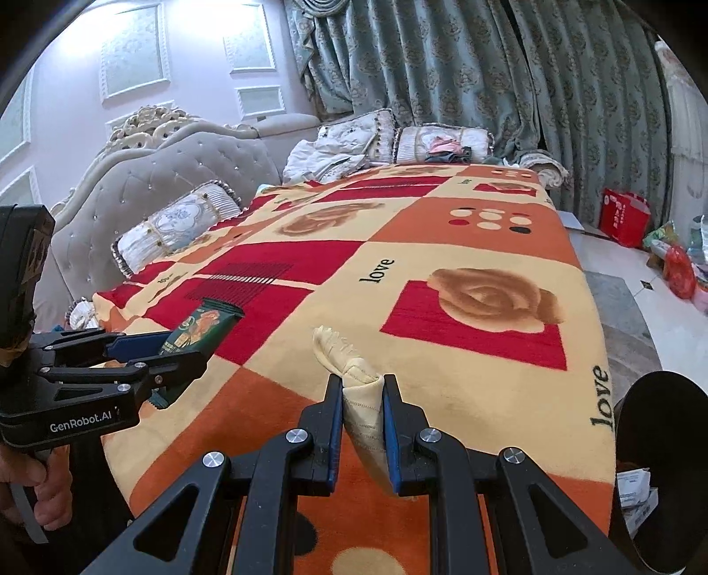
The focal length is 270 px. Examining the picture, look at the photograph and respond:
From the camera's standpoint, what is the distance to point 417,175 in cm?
78.7

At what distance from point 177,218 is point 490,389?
1.24 meters

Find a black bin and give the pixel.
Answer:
[664,442]

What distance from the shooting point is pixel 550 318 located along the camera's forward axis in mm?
206

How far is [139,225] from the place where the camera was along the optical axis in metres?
0.88

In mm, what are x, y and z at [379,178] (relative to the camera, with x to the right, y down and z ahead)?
(80, -459, 837)

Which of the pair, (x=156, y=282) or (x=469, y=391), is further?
(x=156, y=282)

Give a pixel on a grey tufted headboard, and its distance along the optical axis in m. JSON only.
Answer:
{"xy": [146, 185], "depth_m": 0.905}

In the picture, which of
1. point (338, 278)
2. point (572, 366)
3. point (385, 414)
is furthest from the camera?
point (338, 278)

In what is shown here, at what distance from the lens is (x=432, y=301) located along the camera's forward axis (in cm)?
25.9

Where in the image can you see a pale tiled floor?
(664, 318)

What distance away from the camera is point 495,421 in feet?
0.48

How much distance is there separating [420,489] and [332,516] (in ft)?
0.29

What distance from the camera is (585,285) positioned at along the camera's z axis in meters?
0.23

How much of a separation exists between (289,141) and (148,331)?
1948 mm

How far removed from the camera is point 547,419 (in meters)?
0.14

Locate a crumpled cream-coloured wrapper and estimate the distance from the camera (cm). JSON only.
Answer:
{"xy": [354, 371], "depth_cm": 11.7}

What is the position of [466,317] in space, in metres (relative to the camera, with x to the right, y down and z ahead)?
(0.099, 0.002, 0.232)

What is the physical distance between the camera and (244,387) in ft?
0.70

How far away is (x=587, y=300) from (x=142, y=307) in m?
0.89

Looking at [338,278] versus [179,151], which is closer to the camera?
[338,278]
